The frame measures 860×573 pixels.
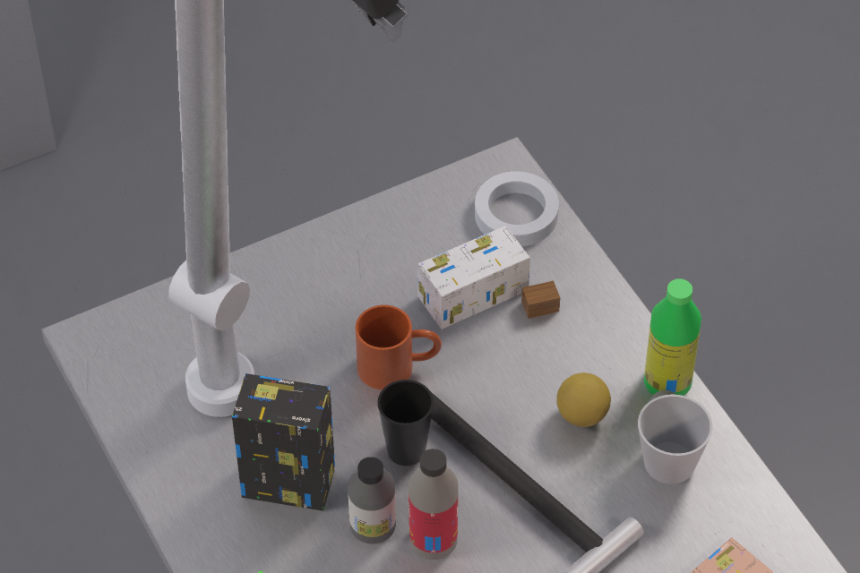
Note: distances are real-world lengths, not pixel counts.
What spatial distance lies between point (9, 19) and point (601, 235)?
1.096 m

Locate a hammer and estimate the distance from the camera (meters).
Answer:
(541, 497), 2.734 meters

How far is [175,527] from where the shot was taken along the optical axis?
2739 millimetres

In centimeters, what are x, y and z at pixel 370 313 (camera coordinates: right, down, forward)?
(-7.4, 3.4, 284.5)

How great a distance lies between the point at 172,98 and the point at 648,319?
158.7cm

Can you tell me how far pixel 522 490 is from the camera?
2746 millimetres

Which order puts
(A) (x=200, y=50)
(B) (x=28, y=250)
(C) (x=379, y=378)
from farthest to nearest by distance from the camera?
(B) (x=28, y=250) > (C) (x=379, y=378) > (A) (x=200, y=50)

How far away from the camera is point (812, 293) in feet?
13.052

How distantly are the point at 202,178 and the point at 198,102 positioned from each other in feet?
0.376

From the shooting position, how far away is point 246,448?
8.785ft

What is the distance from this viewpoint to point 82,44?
4.361 metres

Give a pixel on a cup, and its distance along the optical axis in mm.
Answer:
[673,437], 2804 mm

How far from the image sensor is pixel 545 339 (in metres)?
2.913

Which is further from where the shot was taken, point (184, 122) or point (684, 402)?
point (684, 402)

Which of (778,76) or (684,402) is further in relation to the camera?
(778,76)

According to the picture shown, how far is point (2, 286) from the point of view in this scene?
13.102 feet

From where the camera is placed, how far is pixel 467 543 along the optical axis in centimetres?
272.4

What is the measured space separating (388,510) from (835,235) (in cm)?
161.6

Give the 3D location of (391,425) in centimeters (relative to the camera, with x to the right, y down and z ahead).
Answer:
(-4.5, 16.5, 271.8)
